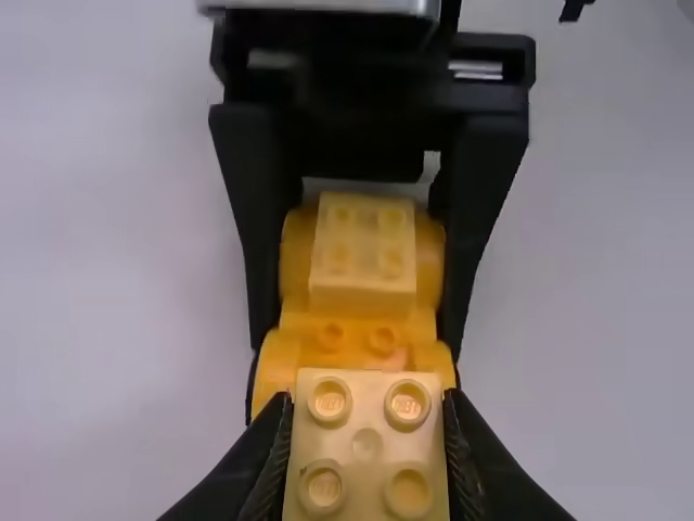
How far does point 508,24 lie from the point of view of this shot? about 29.6 cm
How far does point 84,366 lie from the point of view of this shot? about 14.5 cm
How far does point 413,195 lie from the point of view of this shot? about 19.8 cm
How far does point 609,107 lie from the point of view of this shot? about 25.0 cm
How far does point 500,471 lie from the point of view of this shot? about 6.1 cm
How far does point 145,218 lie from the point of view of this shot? about 18.2 cm
